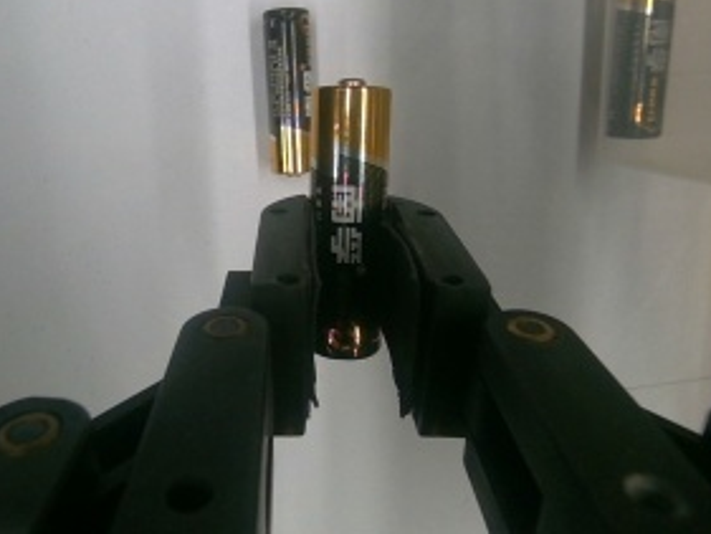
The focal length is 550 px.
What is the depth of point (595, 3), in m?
0.182
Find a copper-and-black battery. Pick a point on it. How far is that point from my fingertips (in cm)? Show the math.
Where the fingertips would meet: at (346, 262), depth ~ 11.2 cm
Copper-and-black battery: at (350, 175), depth ~ 8.7 cm
Forward = object depth - fingertip depth = 8.7 - 11.2 = -2.5 cm
Right of the fingertips ~ -0.1 cm
Down from the fingertips ~ -1.5 cm
Total distance = sqrt(forward**2 + right**2 + down**2) = sqrt((-2.5)**2 + (-0.1)**2 + (-1.5)**2) = 2.9 cm
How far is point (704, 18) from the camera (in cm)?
18.6
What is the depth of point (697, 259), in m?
0.206
